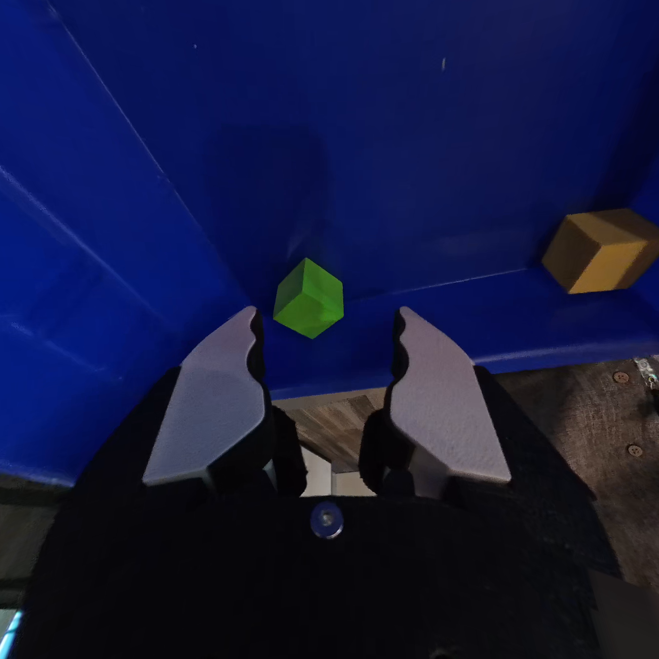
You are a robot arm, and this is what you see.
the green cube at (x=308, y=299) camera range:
128 mm
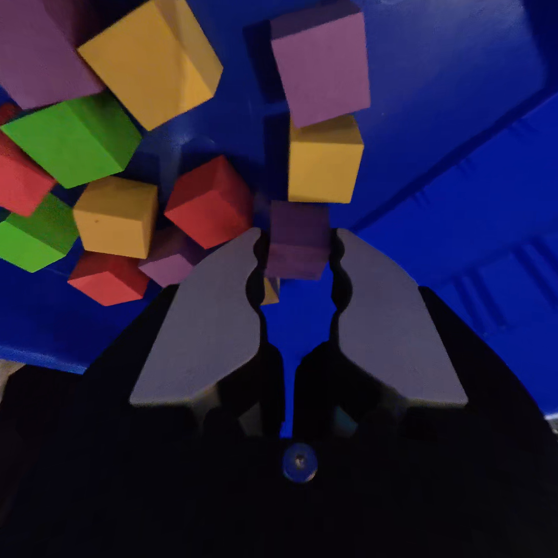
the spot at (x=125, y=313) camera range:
210 mm
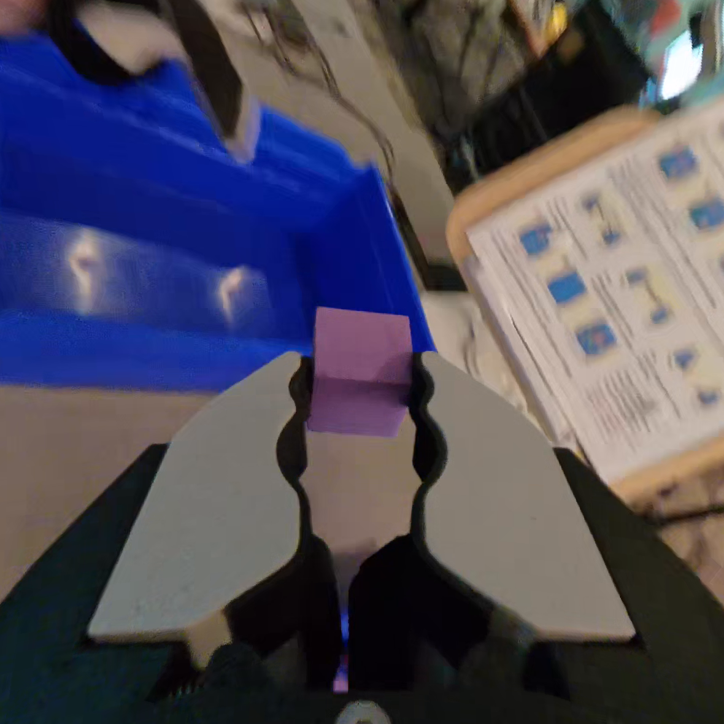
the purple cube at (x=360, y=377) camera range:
122 mm
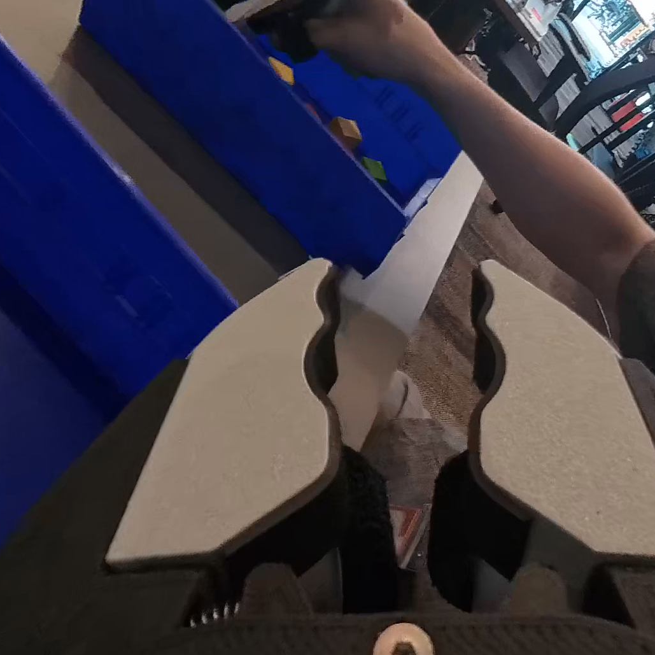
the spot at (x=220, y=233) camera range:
394 mm
